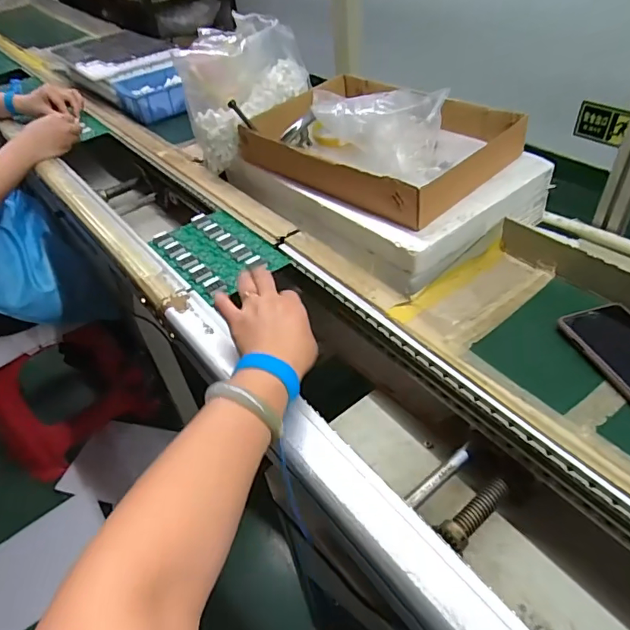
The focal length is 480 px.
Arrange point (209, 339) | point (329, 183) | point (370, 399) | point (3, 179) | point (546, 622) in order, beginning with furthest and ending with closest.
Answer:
1. point (3, 179)
2. point (329, 183)
3. point (370, 399)
4. point (209, 339)
5. point (546, 622)

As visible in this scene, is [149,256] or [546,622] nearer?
[546,622]

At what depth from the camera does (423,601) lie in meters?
0.34

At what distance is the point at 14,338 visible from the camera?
1.09 meters

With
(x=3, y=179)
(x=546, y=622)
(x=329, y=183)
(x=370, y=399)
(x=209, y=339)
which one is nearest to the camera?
(x=546, y=622)

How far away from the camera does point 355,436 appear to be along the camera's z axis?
0.58m

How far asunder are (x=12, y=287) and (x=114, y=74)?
20.69 inches

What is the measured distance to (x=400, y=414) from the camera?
1.892 ft

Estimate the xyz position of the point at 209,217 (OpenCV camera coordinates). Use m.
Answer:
(-0.161, -0.149, 0.736)

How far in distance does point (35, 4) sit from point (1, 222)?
178.0 cm

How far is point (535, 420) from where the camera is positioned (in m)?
0.43

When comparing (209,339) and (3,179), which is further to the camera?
(3,179)

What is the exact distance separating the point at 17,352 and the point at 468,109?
1.06 m

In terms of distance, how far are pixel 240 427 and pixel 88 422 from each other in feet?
4.02

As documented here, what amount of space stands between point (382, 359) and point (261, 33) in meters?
0.54

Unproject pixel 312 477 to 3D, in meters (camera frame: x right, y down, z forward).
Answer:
(-0.002, 0.136, 0.405)

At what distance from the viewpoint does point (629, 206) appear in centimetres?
76.7

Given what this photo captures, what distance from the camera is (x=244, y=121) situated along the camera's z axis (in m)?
0.74

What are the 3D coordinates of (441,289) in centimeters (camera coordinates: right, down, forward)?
(14.9, -3.0, 56.9)

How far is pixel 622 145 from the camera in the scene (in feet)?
2.40

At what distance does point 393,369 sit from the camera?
1.934ft

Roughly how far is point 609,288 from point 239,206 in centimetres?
51.1

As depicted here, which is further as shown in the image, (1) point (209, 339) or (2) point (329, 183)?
(2) point (329, 183)
